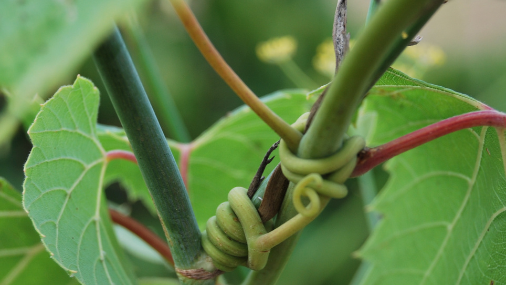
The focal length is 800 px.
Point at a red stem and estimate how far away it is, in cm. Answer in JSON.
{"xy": [431, 134], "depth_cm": 14.5}
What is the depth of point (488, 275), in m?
0.173
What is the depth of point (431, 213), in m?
0.186
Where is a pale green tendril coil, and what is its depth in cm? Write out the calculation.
Position in the image: (307, 198)
Edge pixels: (212, 257), (362, 140)
Size in the image = √((362 - 212)² + (257 - 140)²) = 190 px
Physical size ≈ 3.2 cm
Distance = focal length · physical size / size in the image = 800 · 3.2 / 190 = 13.5 cm
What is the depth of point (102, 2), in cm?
9.9
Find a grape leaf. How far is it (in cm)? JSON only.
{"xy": [82, 204], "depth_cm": 15.6}
